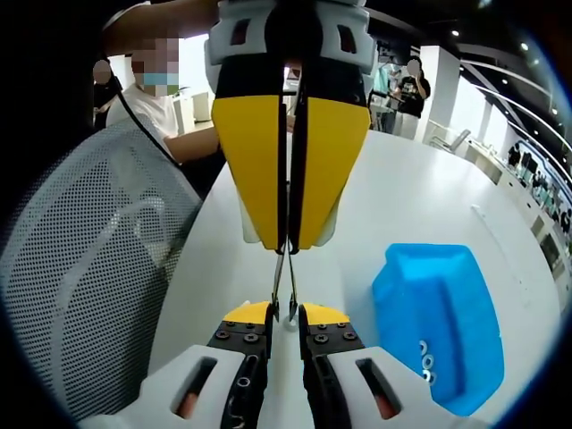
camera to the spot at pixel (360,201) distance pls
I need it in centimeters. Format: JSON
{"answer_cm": 26.9}

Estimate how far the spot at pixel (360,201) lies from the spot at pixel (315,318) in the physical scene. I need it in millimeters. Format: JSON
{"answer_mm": 221}

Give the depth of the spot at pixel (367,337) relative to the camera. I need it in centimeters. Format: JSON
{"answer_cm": 12.8}

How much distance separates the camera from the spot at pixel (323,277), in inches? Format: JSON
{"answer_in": 6.9}

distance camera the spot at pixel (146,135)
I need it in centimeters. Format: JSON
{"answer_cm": 16.1}

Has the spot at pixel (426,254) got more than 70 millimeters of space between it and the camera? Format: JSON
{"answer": true}

